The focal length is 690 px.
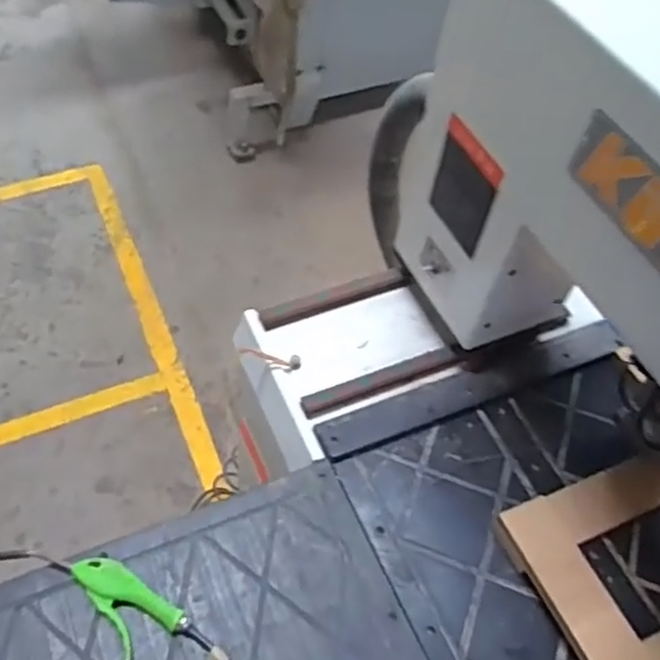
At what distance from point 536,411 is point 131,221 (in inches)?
60.90

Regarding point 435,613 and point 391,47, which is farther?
point 391,47

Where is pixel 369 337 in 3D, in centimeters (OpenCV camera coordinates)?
(5.5, 1.0, 97.3)

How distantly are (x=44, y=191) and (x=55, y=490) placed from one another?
96.4 centimetres

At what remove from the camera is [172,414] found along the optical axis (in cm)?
171.7

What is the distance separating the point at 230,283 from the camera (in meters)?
1.965

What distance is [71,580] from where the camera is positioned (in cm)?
73.9

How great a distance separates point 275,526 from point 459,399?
0.917 feet

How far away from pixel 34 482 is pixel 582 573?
1.289 m

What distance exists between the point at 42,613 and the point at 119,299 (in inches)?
50.24

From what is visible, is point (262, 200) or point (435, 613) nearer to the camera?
point (435, 613)

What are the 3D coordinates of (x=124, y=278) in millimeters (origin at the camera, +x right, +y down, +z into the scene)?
(-582, -144, 1936)

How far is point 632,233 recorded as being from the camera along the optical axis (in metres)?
0.584

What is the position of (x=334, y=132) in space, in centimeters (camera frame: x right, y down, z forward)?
(1.1, -63.3, 224.9)

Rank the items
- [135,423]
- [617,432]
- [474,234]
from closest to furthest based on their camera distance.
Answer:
[474,234]
[617,432]
[135,423]

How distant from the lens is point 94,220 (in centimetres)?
205.2

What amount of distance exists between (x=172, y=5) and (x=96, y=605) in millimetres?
2109

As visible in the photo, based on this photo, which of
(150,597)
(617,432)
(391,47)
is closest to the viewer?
(150,597)

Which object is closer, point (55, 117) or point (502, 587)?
point (502, 587)

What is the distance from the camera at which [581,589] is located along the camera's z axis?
0.750 m

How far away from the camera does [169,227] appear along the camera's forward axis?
6.888 feet

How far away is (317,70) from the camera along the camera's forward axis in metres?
2.188

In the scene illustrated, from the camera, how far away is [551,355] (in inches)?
37.34
